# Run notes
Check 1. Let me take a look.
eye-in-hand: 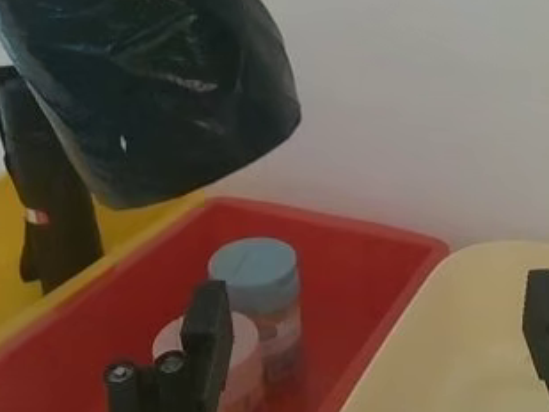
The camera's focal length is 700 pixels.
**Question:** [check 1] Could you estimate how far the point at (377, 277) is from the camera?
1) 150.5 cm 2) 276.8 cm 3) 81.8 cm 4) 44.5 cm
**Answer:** 4

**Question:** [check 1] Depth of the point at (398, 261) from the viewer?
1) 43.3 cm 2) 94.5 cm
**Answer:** 1

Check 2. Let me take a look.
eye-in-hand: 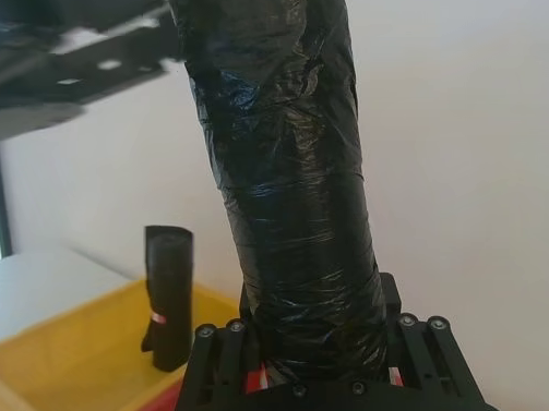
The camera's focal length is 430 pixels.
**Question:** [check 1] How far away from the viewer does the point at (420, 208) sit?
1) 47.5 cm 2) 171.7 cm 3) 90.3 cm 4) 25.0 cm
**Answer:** 1

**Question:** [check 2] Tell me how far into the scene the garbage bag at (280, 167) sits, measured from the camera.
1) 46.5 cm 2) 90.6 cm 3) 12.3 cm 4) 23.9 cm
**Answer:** 3

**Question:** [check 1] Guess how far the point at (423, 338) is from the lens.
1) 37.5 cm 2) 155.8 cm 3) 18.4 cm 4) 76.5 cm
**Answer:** 1

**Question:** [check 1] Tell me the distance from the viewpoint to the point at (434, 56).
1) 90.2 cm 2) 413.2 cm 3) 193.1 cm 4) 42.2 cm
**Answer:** 4

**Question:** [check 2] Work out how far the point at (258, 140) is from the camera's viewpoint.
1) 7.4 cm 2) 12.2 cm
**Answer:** 2

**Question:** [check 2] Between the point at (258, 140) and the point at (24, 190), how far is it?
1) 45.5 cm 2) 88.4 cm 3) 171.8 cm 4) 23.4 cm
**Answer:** 2

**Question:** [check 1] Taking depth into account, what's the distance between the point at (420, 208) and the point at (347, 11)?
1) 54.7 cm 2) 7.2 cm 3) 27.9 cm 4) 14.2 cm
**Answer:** 4

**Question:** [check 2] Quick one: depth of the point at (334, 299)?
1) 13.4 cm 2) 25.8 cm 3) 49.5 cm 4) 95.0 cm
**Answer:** 1

